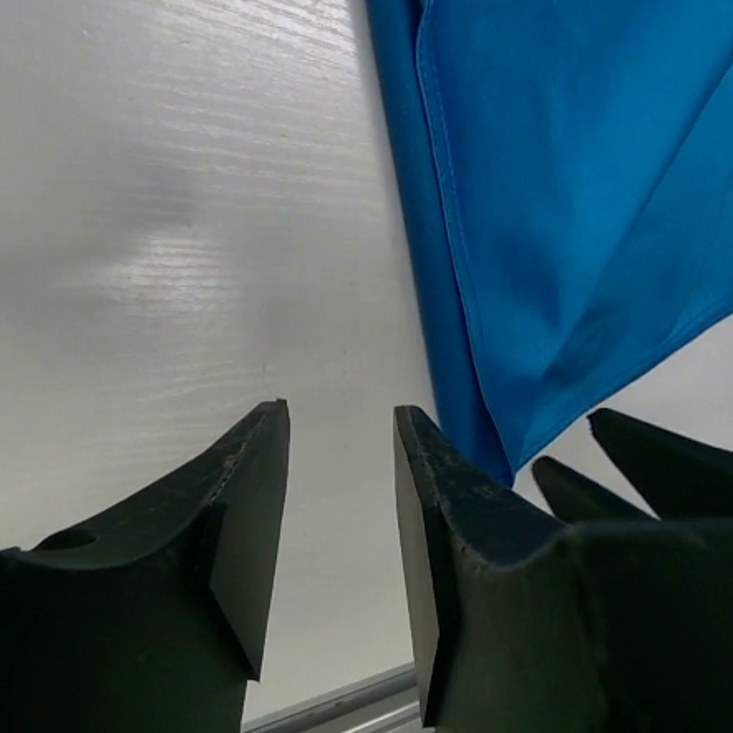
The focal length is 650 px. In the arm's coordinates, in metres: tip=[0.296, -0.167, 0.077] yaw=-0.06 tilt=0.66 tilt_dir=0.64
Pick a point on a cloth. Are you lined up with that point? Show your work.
Cloth: pixel (604, 101)
Where the gripper would land, going straight down: (231, 308)
Error right in the picture ≈ 0.150 m
Error up in the picture ≈ 0.051 m
Picture right, in the arm's axes = (cos(yaw), sin(yaw)) = (cos(-0.06), sin(-0.06)) = (0.998, -0.060)
Picture up, in the arm's axes = (-sin(yaw), cos(yaw)) = (0.060, 0.998)
Move = error right * picture right + error up * picture up = 0.150 * (0.998, -0.060) + 0.051 * (0.060, 0.998) = (0.153, 0.042) m
Target = tip + move = (0.296, -0.167) + (0.153, 0.042) = (0.449, -0.125) m
Distance to move = sqrt(0.153^2 + 0.042^2) = 0.159 m
Lined up (within 0.02 m)? 0.159 >= 0.02, so no
